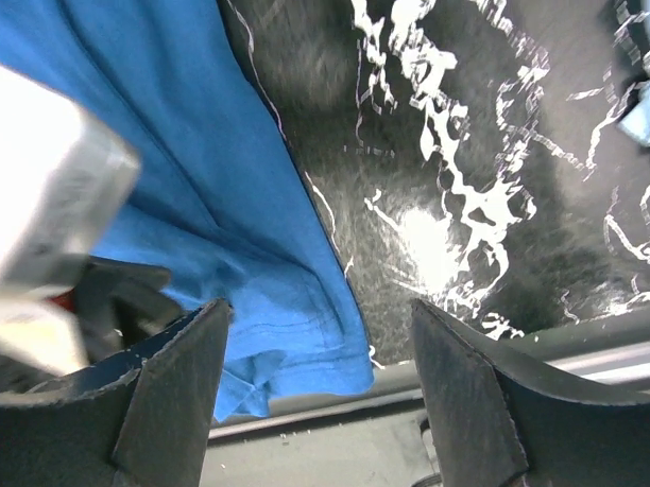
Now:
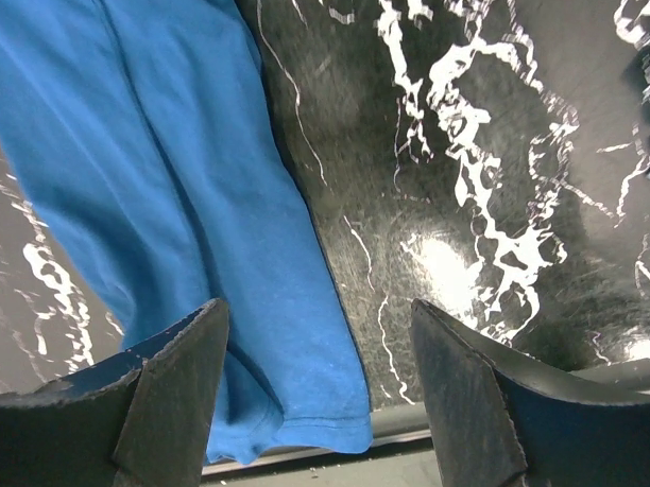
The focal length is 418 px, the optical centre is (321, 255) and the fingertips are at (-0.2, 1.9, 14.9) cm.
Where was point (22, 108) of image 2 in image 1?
out of view
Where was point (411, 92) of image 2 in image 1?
[372, 34]
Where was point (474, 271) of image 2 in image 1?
[441, 228]
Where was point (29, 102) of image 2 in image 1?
out of view
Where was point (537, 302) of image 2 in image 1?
[506, 260]
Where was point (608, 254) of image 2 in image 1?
[577, 208]
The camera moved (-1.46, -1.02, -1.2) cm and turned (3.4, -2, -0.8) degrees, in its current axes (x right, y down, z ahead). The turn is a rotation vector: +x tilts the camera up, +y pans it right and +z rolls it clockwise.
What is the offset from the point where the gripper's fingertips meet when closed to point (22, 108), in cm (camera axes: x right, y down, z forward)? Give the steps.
Same point in image 1: out of view, so can't triangulate
Depth ≈ 26.5 cm
Right of the camera ≈ -19.3 cm
Down from the camera ≈ -9.5 cm
Offset = (right, down, depth) - fingertips = (-19.3, -9.5, 26.5) - (-0.2, 1.9, 14.9) = (-19.1, -11.4, 11.6) cm
If I closed now, would that point be between the fingertips? no
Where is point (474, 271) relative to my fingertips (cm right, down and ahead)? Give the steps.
Same point in image 1: (441, 228)
Lens distortion: small
Corrected for the turn = (441, 228) rotated by (-3.4, 2, 0.8) degrees = (457, 254)
Shift in x = 457 - 474 = -17 px
Pixels from centre = 457 - 321 = 136 px
Depth = (focal length · move right - pixels from centre · move ahead) / shift = (418 · (-1.46) - 136 · (-1.2)) / (-17) = (-610.28 - (-163.2)) / (-17) = -447.08 / (-17) = 26.3 cm
Right of the camera = (x - centre x) · depth / focal length = (474 - 321) · 26.3 / 418 = 9.6 cm
Down from the camera = (y - centre y) · depth / focal length = (271 - 255) · 26.3 / 418 = 1.0 cm
Offset = (right, down, depth) - fingertips = (9.6, 1.0, 26.3) - (-0.2, 1.9, 14.9) = (9.8, -0.9, 11.4) cm
If I closed now, would that point be between the fingertips? no
